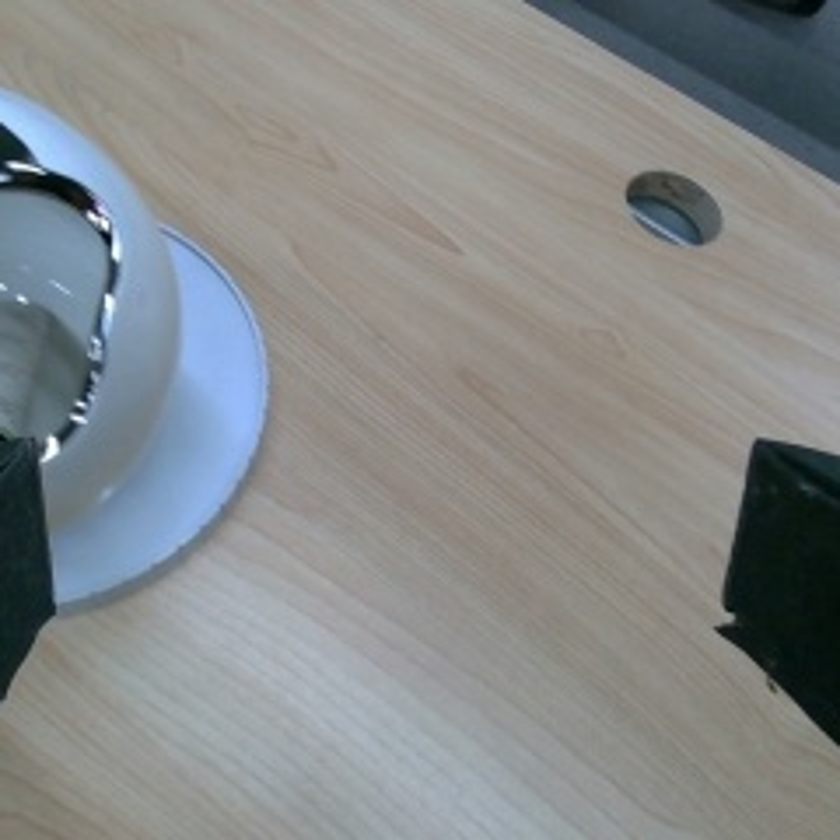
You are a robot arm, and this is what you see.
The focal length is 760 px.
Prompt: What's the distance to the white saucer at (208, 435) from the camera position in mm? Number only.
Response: 267

